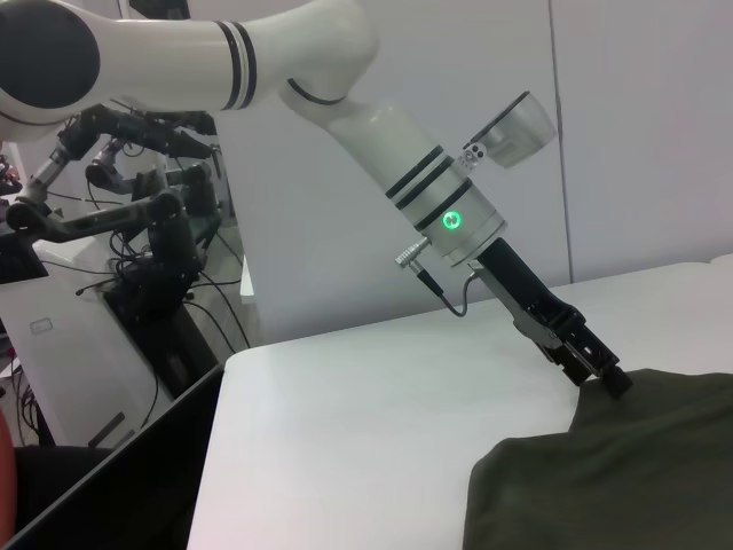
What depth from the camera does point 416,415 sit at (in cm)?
60.4

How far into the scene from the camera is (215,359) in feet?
5.871

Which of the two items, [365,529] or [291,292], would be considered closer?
[365,529]

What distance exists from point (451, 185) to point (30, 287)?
136.4 centimetres

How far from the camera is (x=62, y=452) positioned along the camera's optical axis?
1.038 metres

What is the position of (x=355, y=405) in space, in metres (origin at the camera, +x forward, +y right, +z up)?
(0.642, -0.016, -0.118)

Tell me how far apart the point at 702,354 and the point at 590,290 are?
212 mm

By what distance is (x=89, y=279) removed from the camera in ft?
5.343

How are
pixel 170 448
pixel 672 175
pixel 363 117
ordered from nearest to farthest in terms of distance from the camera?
pixel 363 117 → pixel 170 448 → pixel 672 175

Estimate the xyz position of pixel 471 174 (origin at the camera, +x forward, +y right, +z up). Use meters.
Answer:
(0.800, 0.113, 0.118)

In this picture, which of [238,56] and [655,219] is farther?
[655,219]

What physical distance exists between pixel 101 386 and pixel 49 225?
1.533 feet

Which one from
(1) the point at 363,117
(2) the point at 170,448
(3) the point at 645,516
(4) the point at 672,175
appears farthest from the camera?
(4) the point at 672,175

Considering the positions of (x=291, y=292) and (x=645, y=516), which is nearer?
(x=645, y=516)

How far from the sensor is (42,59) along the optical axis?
391 mm

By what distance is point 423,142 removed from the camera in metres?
0.548

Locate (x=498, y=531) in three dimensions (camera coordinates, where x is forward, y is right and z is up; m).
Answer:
(0.447, 0.080, -0.162)

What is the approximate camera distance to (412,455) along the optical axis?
544mm

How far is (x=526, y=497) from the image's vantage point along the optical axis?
473 mm

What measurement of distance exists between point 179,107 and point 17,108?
0.335 feet

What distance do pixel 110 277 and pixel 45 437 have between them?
48.9cm

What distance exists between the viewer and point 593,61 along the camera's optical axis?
771mm

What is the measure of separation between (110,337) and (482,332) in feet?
3.864
